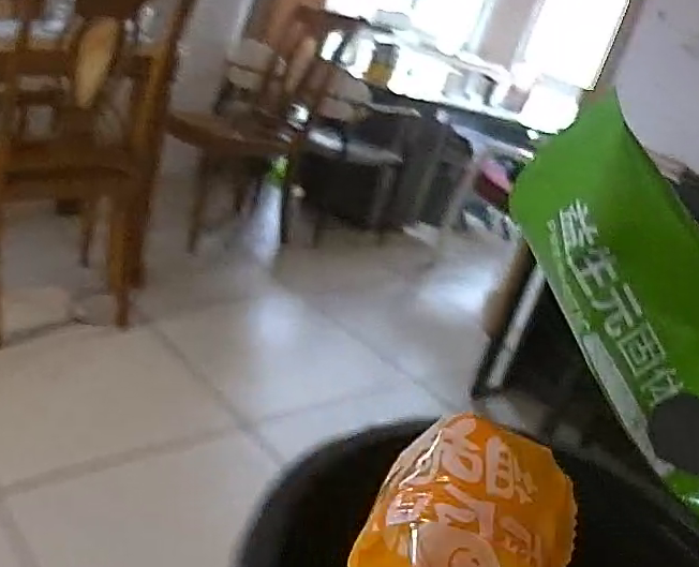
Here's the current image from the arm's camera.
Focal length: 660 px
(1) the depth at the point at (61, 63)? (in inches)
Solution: 57.4
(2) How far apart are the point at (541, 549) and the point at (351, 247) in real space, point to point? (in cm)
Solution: 282.4
